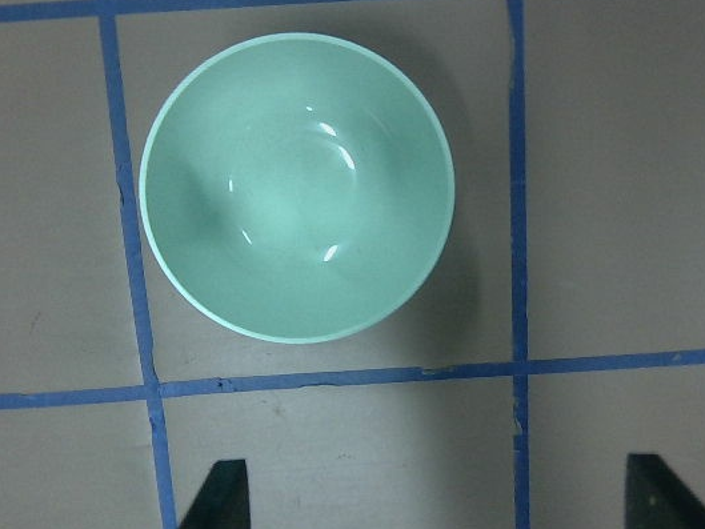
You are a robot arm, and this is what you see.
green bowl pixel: [297, 187]
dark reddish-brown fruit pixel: not in view
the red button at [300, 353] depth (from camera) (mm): not in the image
